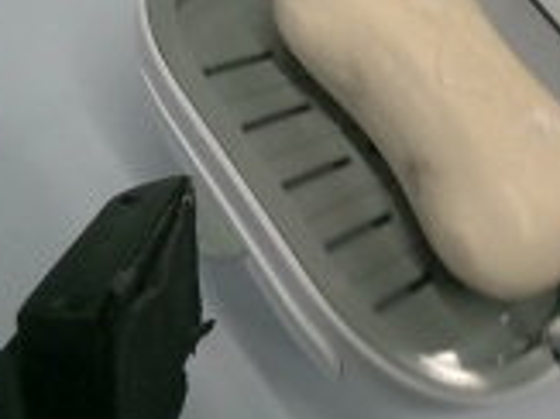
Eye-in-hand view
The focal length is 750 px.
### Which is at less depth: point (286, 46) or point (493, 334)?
Point (493, 334) is closest.

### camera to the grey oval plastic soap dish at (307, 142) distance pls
Looks like 0.170m.

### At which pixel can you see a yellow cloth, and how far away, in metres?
I can't answer that: there isn't a yellow cloth in the photo.

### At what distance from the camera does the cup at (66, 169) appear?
No cup in view, so I can't say.

